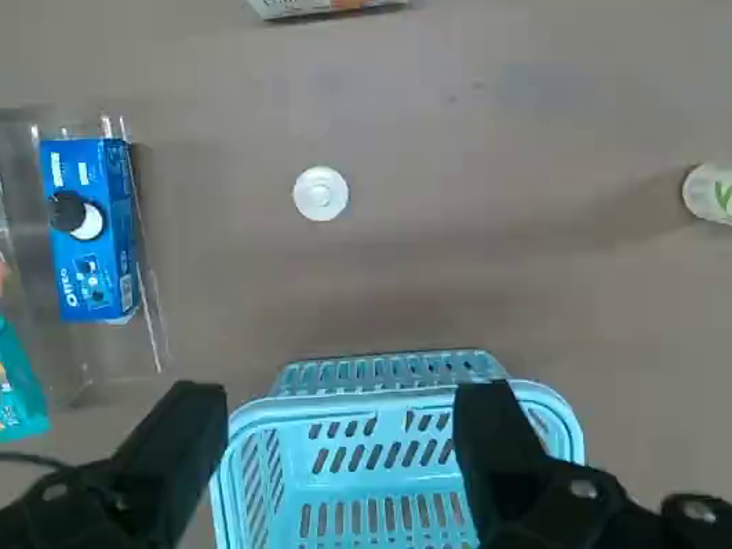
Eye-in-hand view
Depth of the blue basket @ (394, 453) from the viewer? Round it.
Roughly 64 cm from the viewpoint.
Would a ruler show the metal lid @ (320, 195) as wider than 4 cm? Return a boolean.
true
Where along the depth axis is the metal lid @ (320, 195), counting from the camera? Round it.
58 cm from the camera.
